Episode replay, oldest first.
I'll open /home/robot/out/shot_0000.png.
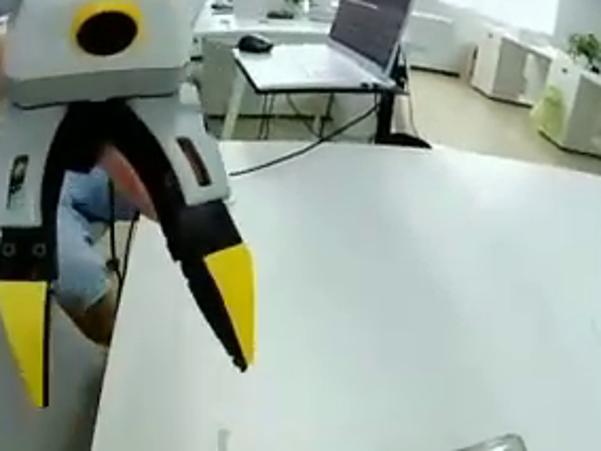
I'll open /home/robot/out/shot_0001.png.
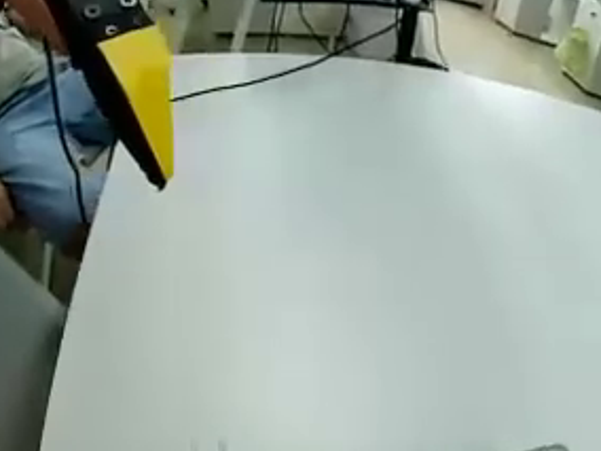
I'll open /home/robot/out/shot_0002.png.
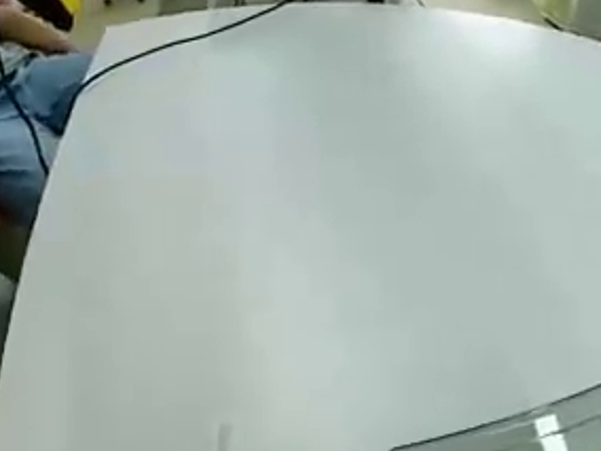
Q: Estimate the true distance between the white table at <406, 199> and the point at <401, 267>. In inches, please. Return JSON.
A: {"result_in": 2.6}
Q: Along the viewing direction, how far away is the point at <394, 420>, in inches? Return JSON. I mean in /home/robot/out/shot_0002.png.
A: {"result_in": 8.2}
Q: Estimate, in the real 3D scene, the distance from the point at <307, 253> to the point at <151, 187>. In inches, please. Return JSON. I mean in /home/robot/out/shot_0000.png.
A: {"result_in": 13.6}
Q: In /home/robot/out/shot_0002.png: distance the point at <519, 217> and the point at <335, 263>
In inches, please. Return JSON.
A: {"result_in": 6.3}
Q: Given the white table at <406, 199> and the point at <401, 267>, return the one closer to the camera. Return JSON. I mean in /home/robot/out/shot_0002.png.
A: {"result": "point at <401, 267>"}
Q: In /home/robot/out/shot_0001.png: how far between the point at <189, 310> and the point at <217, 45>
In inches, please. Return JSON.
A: {"result_in": 111.8}
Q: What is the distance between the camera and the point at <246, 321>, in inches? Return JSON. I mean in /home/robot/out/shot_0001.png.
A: {"result_in": 12.4}
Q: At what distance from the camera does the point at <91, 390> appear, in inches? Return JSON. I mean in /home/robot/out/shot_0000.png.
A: {"result_in": 13.5}
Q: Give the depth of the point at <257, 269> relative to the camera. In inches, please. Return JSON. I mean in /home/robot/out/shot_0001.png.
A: {"result_in": 13.9}
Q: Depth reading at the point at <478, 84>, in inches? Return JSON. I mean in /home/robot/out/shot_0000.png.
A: {"result_in": 172.5}
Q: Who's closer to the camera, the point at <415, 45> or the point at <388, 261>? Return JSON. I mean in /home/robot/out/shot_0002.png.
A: {"result": "point at <388, 261>"}
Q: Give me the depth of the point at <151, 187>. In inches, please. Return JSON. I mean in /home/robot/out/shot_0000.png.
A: {"result_in": 7.8}
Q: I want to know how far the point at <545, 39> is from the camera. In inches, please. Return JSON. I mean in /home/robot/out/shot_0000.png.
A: {"result_in": 170.7}
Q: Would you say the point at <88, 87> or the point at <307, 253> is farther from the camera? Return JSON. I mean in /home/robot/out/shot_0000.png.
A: {"result": "point at <307, 253>"}
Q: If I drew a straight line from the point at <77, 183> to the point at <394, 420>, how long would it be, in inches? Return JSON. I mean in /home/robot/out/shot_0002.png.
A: {"result_in": 11.4}
